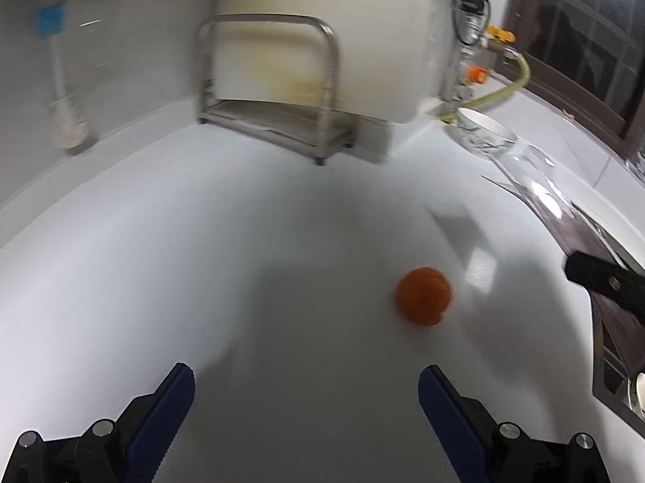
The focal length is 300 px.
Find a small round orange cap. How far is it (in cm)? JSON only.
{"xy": [423, 296], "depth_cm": 19.2}
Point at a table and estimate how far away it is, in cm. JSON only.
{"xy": [121, 270], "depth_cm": 20.7}
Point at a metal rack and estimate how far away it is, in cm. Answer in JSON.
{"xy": [274, 120], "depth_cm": 33.8}
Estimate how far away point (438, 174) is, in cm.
34.6
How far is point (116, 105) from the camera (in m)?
0.261
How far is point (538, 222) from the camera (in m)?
0.322
